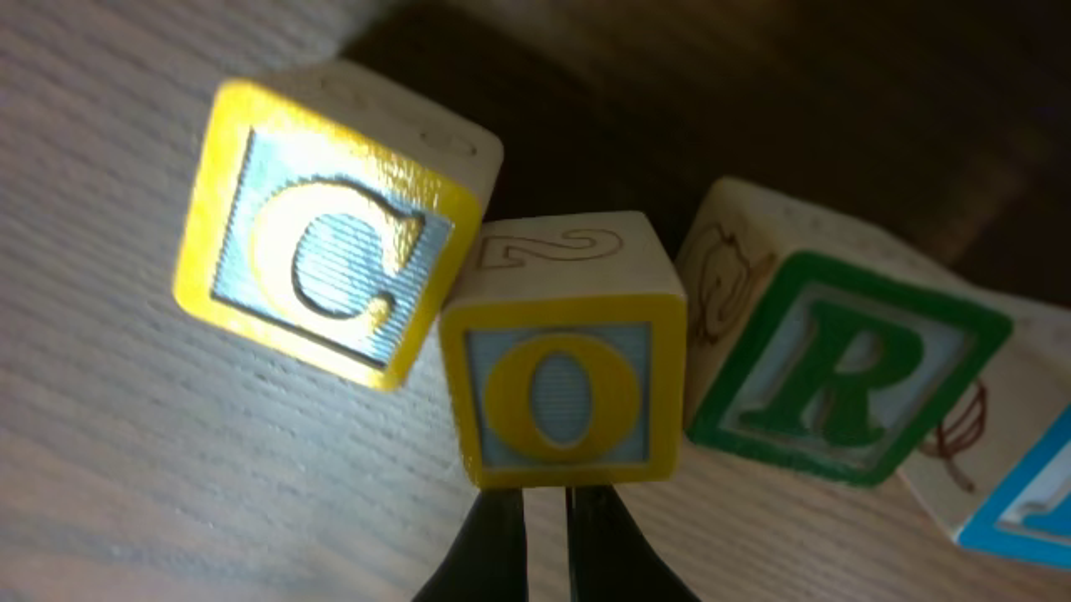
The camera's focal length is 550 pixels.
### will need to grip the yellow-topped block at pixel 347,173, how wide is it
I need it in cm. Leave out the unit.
2.9

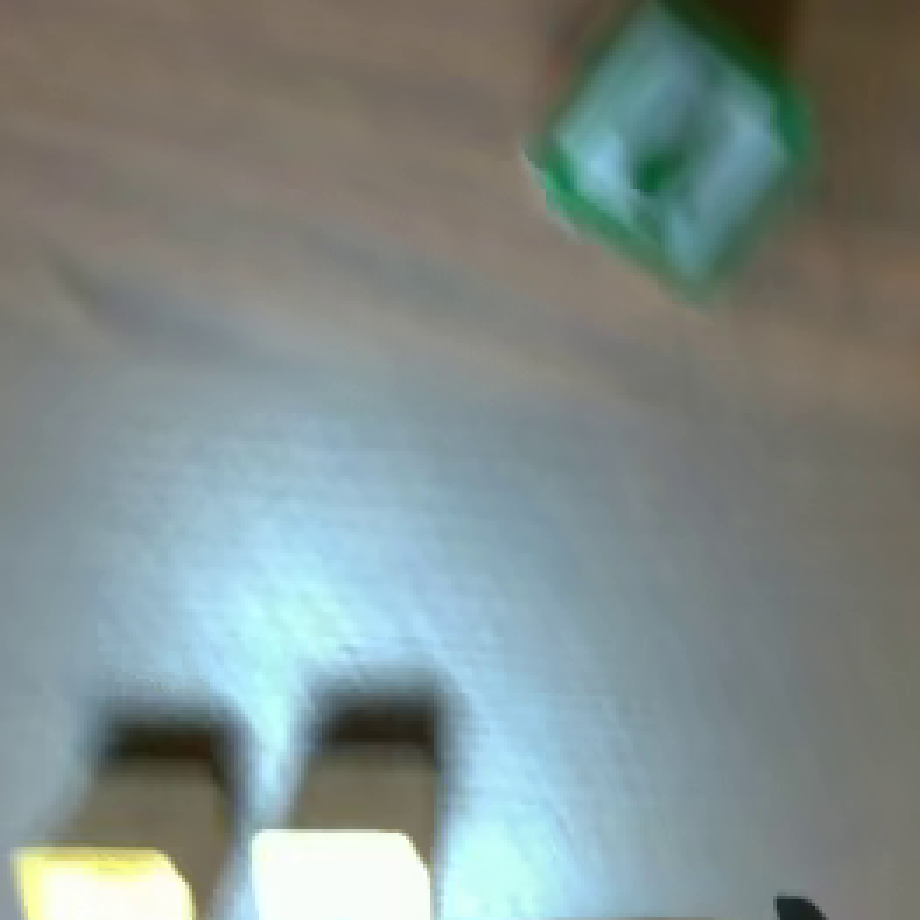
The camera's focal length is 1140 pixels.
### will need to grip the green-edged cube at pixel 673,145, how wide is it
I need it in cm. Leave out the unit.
3.2

